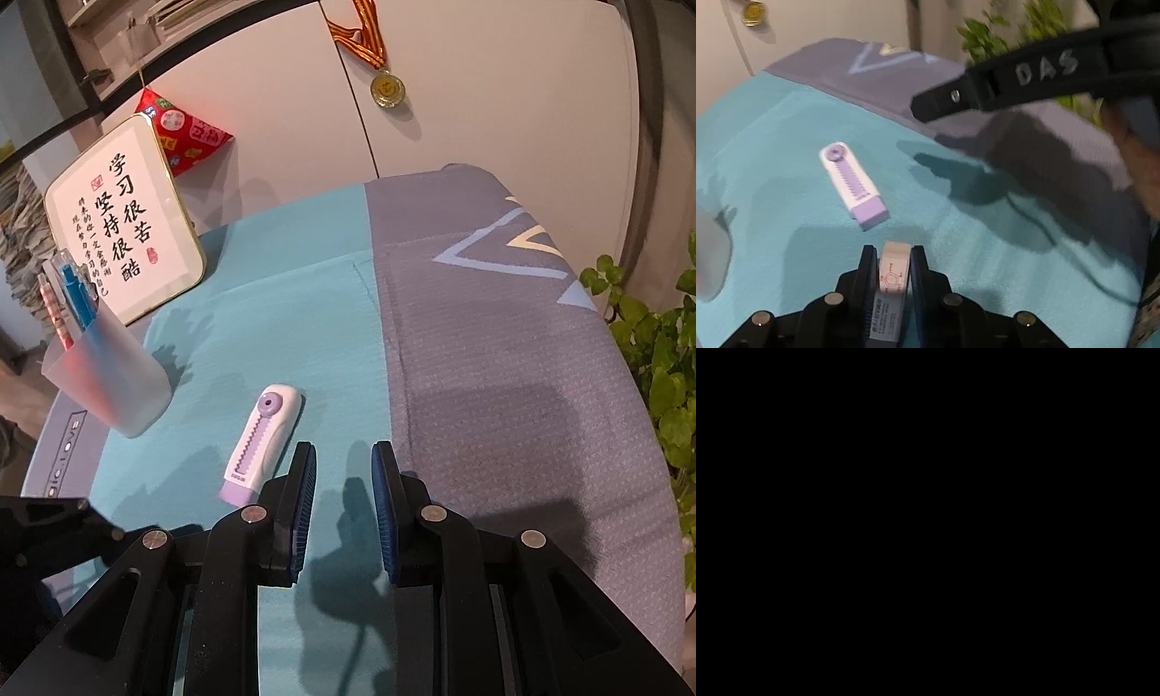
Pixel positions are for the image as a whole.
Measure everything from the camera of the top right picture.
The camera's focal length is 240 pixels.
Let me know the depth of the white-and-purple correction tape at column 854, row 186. 15.8 cm
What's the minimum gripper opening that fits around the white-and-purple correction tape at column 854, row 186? 2.3 cm
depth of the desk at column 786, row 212 16.7 cm
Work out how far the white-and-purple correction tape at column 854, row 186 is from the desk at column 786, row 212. 5.9 cm
